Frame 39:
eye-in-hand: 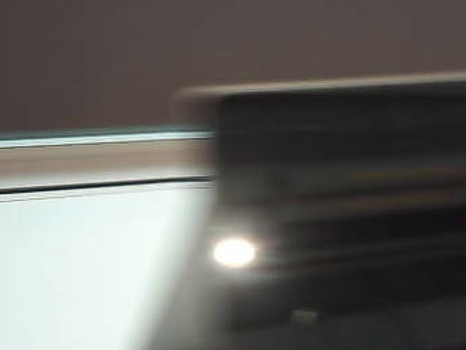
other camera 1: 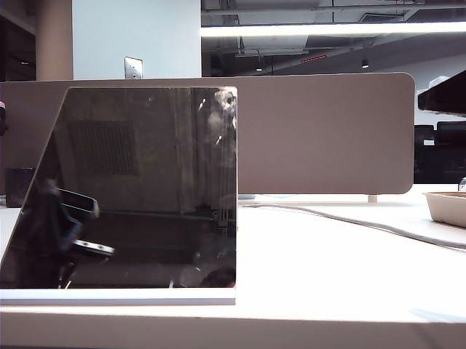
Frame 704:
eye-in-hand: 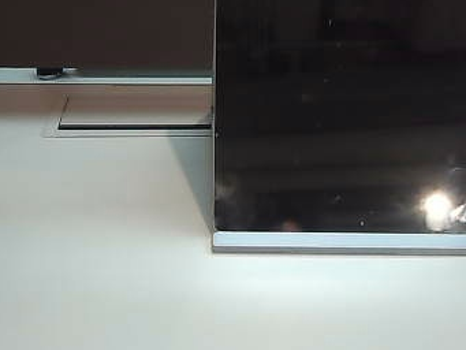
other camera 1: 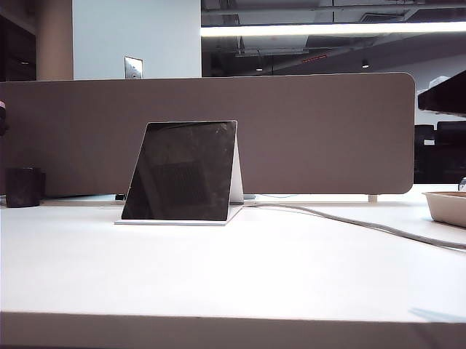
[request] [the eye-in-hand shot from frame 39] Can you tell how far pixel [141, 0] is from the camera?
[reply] 70.3 cm
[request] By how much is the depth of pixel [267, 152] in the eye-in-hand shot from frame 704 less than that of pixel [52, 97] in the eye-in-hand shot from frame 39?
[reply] 27.8 cm
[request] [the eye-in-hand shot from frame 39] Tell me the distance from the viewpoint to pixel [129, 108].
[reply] 75.5 cm
